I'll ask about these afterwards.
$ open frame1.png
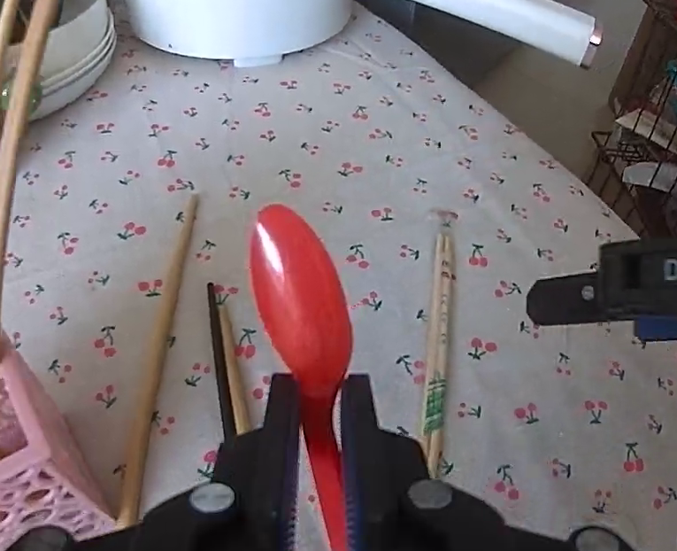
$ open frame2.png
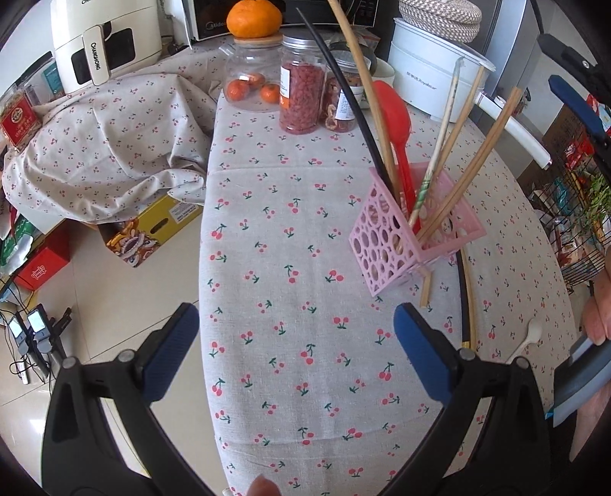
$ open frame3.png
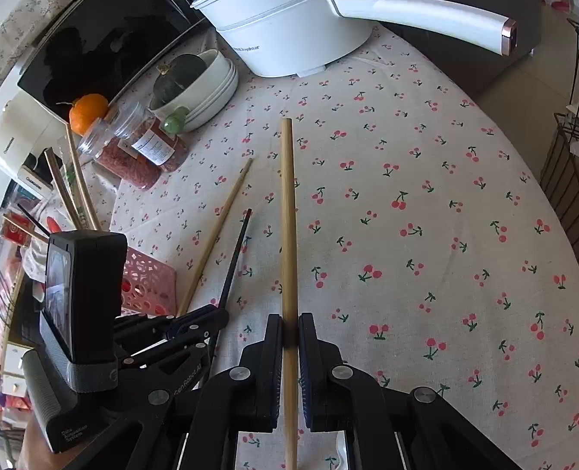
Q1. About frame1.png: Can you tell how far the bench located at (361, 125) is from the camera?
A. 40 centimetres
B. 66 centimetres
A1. A

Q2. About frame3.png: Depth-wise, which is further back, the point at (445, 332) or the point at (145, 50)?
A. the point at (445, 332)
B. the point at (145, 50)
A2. B

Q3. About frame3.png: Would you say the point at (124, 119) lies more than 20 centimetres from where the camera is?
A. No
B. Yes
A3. B

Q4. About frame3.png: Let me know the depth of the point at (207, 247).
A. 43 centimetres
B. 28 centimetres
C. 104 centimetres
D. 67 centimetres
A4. B

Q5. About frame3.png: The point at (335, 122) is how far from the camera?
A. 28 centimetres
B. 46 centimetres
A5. A

